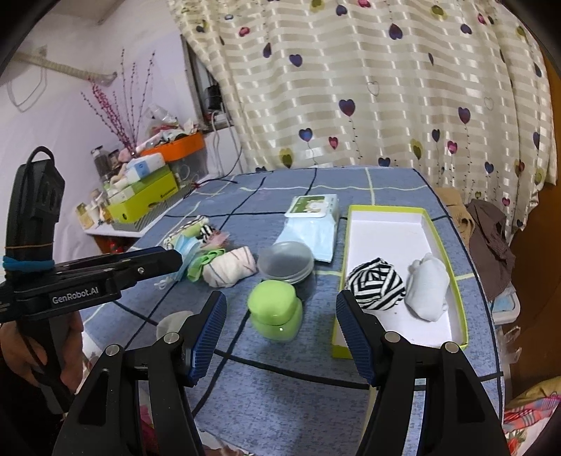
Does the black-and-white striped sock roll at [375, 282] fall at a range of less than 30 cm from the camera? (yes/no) Yes
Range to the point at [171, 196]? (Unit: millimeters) 702 mm
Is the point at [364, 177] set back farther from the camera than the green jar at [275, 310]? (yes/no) Yes
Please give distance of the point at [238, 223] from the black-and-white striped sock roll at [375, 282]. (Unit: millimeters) 328 mm
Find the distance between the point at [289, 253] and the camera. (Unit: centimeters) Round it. 28 cm
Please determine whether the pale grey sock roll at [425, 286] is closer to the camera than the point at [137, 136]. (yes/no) Yes
